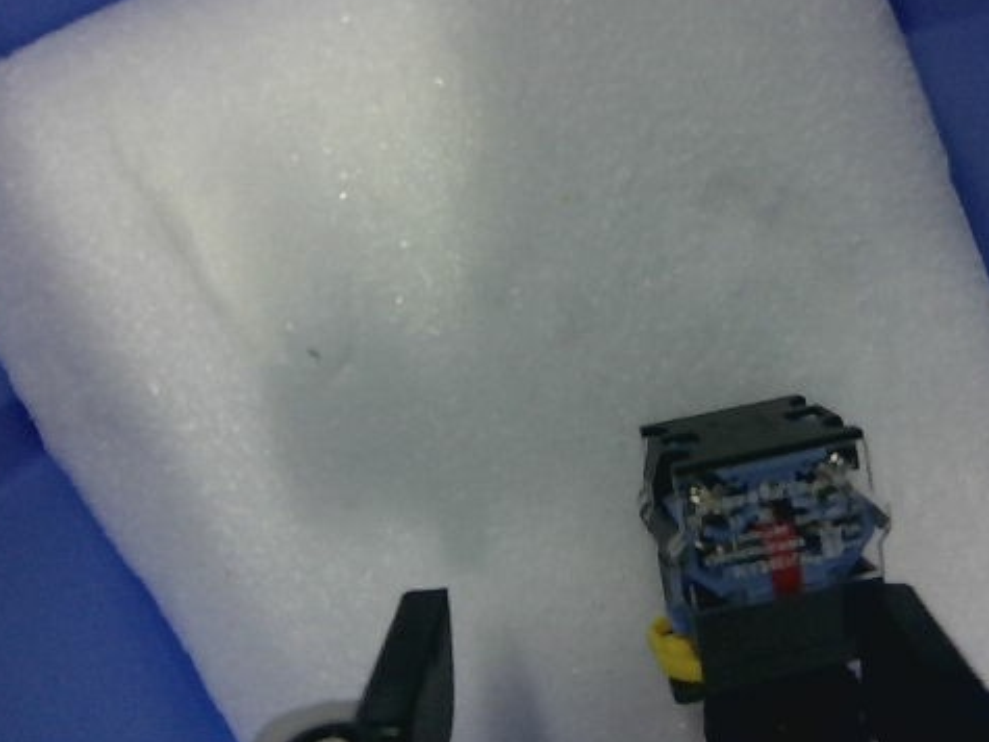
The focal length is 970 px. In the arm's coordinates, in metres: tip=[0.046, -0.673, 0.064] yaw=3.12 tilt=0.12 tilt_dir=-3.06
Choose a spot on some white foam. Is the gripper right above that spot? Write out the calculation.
White foam: pixel (534, 153)
Spot straight below the gripper: (625, 567)
Error right in the picture: about -0.016 m
Error up in the picture: about 0.081 m
Picture right, in the arm's axes = (cos(yaw), sin(yaw)) = (cos(3.12), sin(3.12)) = (-1.000, 0.022)
Picture up, in the arm's axes = (-sin(yaw), cos(yaw)) = (-0.022, -1.000)
Move = error right * picture right + error up * picture up = -0.016 * (-1.000, 0.022) + 0.081 * (-0.022, -1.000) = (0.014, -0.081) m
New position = tip + move = (0.046, -0.673) + (0.014, -0.081) = (0.060, -0.754) m
Length of the move = sqrt(0.014^2 + (-0.081)^2) = 0.082 m
Lined up (within 0.02 m)? 0.082 >= 0.02, so no
